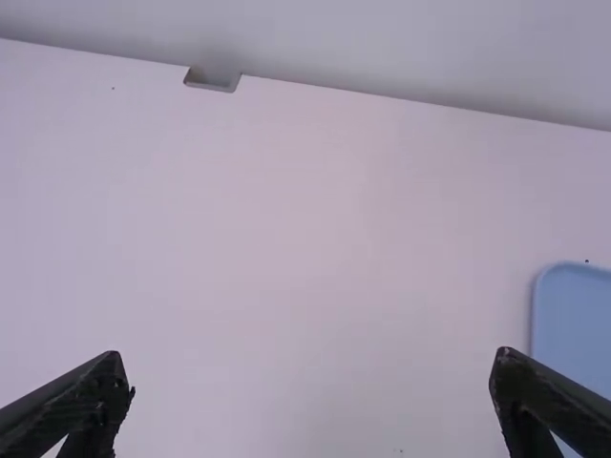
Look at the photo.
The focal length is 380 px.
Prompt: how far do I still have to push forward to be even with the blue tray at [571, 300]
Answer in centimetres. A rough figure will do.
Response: Around 19 cm to go.

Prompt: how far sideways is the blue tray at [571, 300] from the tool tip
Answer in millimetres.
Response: About 225 mm right, I think.

